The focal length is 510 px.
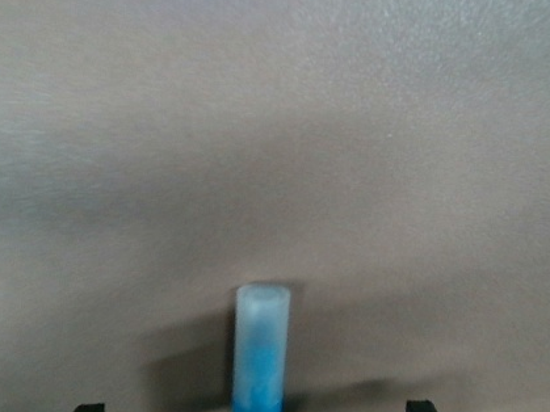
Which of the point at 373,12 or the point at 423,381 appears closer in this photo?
the point at 373,12

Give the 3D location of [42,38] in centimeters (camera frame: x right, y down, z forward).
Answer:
(-6.2, -4.5, 13.8)

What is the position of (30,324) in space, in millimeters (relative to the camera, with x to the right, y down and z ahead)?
(-75, 37, 157)

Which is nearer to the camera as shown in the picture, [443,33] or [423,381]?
[443,33]

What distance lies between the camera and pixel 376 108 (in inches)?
5.48

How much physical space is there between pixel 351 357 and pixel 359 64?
0.286ft

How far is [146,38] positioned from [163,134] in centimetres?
2.5

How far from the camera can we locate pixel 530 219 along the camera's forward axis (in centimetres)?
14.4

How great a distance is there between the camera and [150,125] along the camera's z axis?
142mm

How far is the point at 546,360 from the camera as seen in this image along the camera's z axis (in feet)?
0.505

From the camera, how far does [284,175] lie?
144mm

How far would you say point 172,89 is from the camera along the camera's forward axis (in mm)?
140

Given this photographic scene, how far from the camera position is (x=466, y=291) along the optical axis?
5.90 inches

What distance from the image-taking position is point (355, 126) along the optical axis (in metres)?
0.140

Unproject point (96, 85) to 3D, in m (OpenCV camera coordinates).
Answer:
(-0.048, -0.033, 0.141)

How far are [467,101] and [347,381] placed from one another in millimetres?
91

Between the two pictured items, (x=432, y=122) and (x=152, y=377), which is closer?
(x=432, y=122)

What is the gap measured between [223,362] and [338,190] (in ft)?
0.212

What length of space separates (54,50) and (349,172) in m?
0.086

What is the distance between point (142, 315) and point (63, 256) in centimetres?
2.9

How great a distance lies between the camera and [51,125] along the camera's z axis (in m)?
0.143
